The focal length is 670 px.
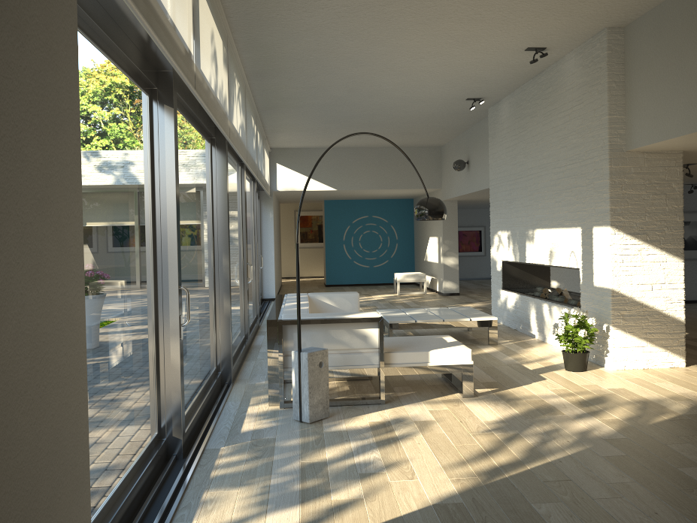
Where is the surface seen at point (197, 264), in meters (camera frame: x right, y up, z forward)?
(-1.09, -0.02, 4.82)

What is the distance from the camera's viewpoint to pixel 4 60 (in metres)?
1.40

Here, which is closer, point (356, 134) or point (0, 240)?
point (0, 240)

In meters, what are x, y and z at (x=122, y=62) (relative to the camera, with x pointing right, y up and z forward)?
(-1.08, 0.95, 3.17)

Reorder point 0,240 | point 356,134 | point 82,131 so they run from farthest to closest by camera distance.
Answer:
point 356,134, point 82,131, point 0,240

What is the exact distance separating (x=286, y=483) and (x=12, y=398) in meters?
2.18

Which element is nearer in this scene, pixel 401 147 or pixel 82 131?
pixel 82 131

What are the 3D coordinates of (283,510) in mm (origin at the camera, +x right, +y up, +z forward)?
(-293, -1132, 3059)

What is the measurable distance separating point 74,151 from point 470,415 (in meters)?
3.44

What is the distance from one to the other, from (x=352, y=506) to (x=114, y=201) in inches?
69.5

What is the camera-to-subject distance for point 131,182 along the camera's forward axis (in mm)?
3330

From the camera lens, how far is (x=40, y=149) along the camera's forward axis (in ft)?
5.22

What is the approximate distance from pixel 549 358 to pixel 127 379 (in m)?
4.54

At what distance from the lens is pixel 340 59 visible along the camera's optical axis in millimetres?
6752

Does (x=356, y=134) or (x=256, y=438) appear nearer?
(x=256, y=438)

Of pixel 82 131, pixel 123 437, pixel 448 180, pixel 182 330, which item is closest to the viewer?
pixel 82 131

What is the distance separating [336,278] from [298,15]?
1178 centimetres

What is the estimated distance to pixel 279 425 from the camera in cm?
444

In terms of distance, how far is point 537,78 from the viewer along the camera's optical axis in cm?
754

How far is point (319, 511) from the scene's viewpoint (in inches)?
120

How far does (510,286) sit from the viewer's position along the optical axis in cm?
913

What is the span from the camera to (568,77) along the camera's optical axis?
669 cm

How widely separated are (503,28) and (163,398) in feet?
13.9
